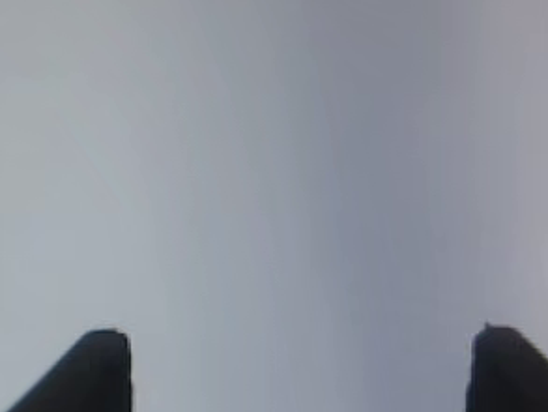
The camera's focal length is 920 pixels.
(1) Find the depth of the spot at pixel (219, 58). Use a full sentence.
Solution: As far as I can tell, the spot at pixel (219, 58) is 333 millimetres from the camera.
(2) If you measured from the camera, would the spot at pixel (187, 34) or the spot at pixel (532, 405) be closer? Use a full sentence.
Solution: The nearer to the camera, of the spot at pixel (187, 34) and the spot at pixel (532, 405), is the spot at pixel (532, 405).
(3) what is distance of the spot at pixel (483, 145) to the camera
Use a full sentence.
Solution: The spot at pixel (483, 145) lies at roughly 347 millimetres from the camera.
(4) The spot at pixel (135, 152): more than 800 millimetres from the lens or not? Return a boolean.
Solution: false
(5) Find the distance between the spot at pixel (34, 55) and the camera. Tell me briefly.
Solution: The depth of the spot at pixel (34, 55) is 325 millimetres.
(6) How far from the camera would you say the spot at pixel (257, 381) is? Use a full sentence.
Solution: Seen from the camera, the spot at pixel (257, 381) lies at a depth of 349 millimetres.
